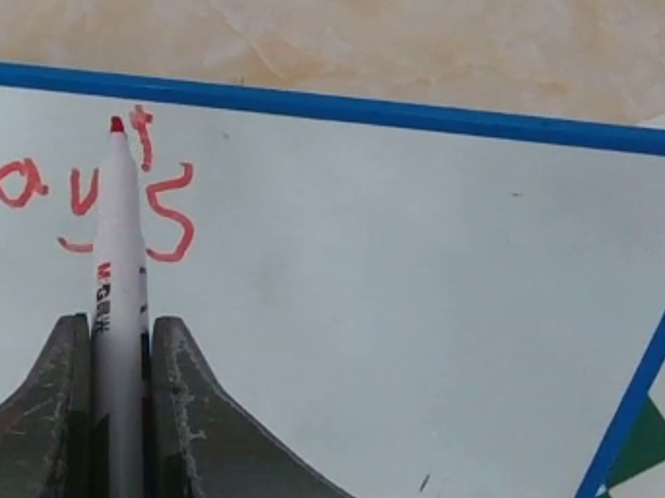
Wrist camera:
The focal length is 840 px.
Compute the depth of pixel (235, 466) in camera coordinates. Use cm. 8.1
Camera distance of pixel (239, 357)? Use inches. 11.1
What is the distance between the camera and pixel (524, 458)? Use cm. 30.1
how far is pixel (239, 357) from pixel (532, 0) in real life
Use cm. 26.1
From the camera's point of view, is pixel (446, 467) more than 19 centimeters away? Yes.
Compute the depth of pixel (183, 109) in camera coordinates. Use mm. 228
